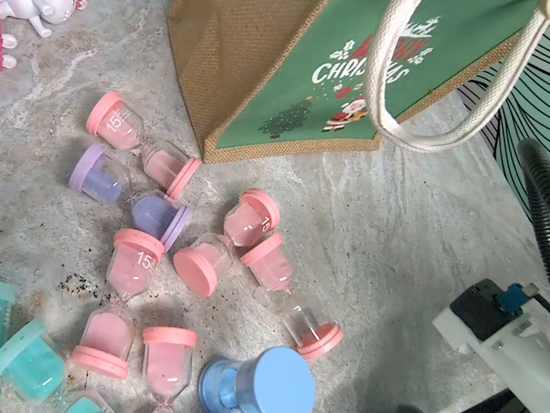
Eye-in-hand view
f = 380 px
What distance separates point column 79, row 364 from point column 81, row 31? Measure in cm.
30.9 cm
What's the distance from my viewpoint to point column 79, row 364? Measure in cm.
24.4 cm
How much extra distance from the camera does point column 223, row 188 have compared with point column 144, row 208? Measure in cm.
7.8 cm
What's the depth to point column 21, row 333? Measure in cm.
21.8 cm
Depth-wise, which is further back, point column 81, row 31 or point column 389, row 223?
point column 389, row 223
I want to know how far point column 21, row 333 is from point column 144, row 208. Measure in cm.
13.1 cm
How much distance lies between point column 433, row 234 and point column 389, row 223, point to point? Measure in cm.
7.1 cm
